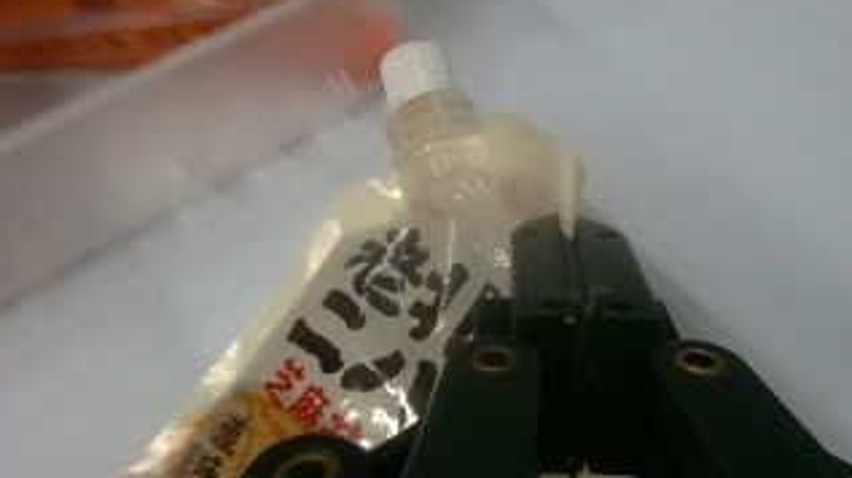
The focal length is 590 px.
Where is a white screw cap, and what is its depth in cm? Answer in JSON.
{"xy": [417, 71], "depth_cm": 13.9}
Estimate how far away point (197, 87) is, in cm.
15.5
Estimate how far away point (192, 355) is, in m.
0.159
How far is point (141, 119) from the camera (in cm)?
15.2
